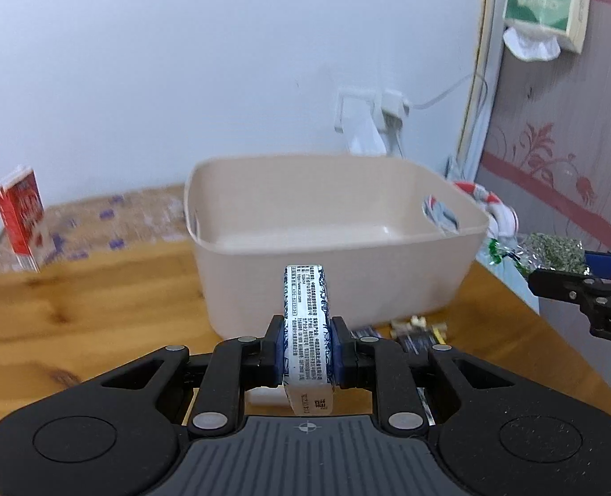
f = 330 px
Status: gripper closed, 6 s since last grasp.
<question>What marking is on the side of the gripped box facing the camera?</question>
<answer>Barcodes and small printed text</answer>
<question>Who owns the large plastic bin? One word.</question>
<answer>Unknown</answer>
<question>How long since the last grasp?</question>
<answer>6 s</answer>
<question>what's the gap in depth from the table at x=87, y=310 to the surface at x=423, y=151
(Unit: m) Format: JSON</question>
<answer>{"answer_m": 0.475}</answer>
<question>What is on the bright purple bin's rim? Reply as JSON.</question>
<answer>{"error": "The bin is beige, not bright purple"}</answer>
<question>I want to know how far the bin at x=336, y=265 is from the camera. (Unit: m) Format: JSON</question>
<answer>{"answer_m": 0.252}</answer>
